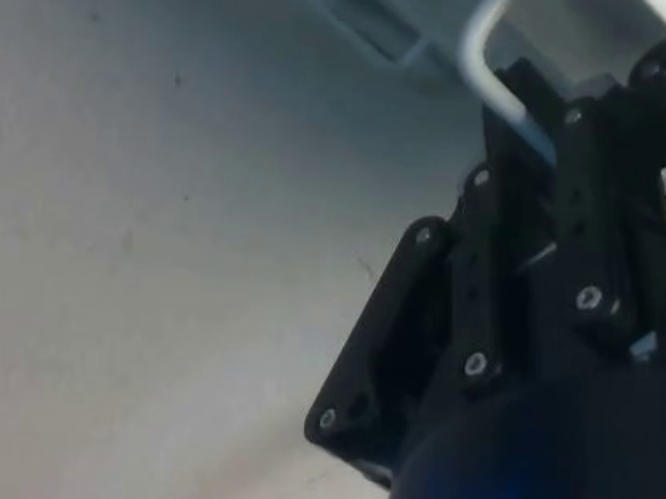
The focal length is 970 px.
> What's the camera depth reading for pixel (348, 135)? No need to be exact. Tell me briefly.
Looks like 21 inches.
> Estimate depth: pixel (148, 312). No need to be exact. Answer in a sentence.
It's 20 inches away.
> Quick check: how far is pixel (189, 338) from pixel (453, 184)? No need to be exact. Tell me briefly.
Roughly 7 inches.
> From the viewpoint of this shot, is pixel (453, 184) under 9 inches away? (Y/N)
N
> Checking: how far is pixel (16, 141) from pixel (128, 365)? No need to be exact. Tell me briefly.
Roughly 5 inches.
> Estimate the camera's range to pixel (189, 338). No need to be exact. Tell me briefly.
Estimated at 21 inches.
